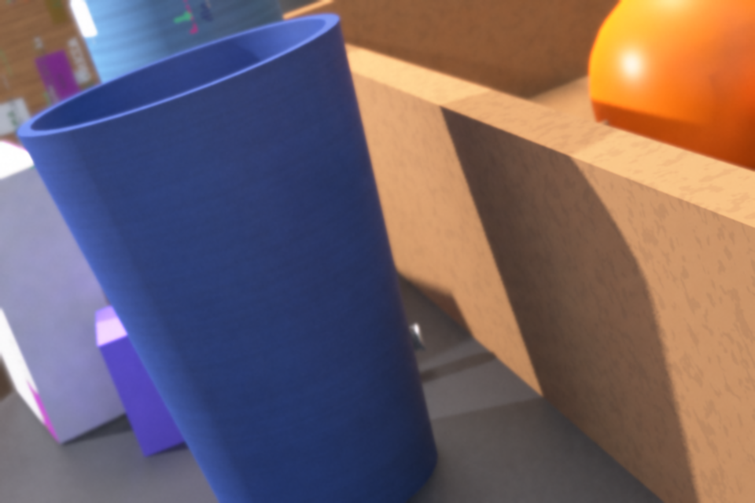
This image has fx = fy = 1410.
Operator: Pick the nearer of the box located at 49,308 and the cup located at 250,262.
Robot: the cup
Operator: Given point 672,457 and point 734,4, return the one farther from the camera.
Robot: point 734,4
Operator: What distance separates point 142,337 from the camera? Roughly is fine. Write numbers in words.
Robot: thirty centimetres
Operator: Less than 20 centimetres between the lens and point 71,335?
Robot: no
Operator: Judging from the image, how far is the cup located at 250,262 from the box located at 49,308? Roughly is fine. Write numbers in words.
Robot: fifteen centimetres
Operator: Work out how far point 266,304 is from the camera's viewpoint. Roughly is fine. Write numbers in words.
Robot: twenty-nine centimetres
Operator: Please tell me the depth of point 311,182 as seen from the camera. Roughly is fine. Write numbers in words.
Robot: twenty-nine centimetres
